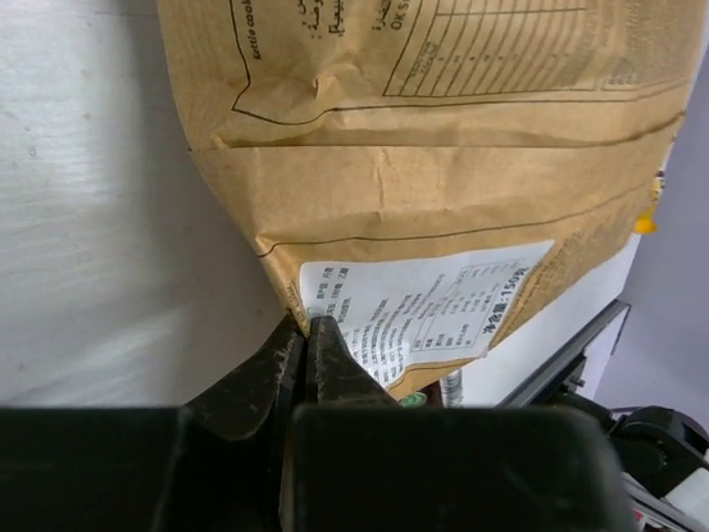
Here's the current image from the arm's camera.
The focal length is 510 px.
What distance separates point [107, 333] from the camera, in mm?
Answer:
That's 140 mm.
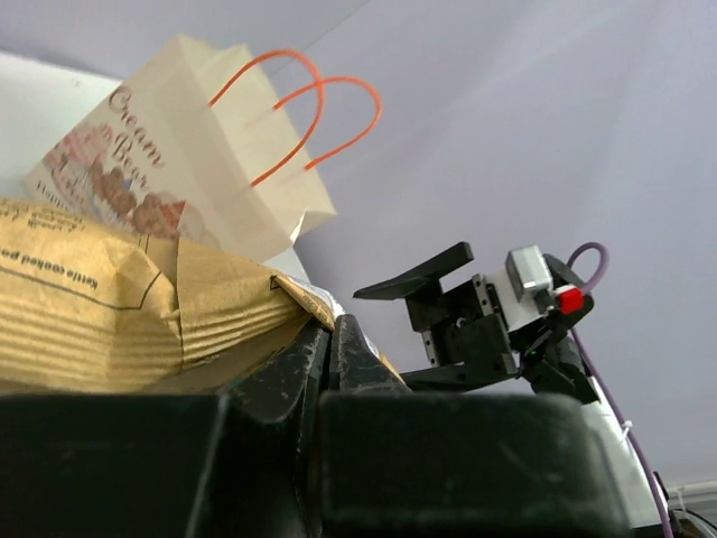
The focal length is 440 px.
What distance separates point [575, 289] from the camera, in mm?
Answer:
That's 384 mm.
